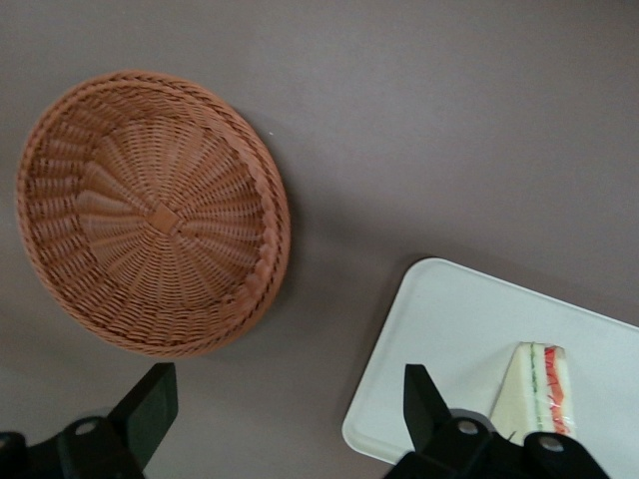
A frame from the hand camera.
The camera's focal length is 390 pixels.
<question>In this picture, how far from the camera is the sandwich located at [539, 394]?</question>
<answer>It's roughly 0.402 m from the lens.</answer>
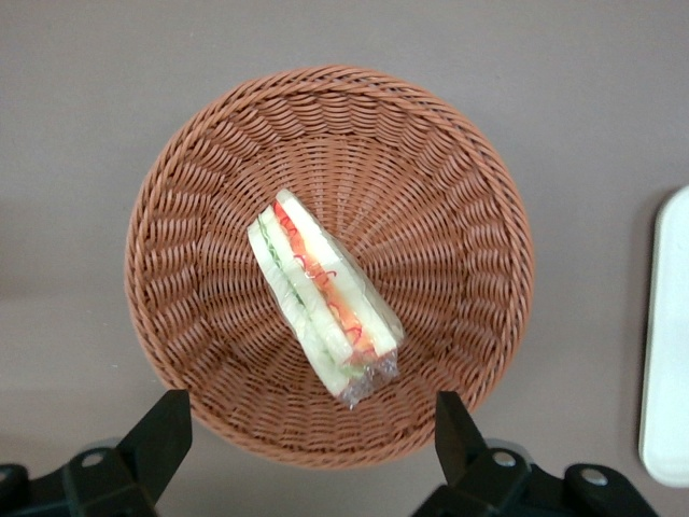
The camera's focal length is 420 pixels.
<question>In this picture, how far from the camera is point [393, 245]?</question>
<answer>It's roughly 0.333 m from the lens.</answer>
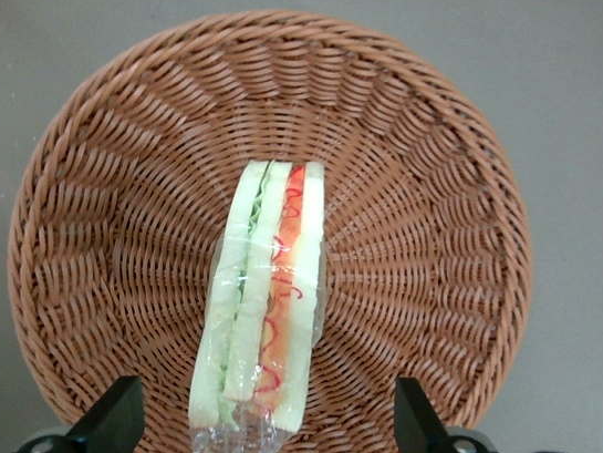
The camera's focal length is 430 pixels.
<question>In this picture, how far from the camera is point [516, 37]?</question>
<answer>It's roughly 0.287 m from the lens.</answer>
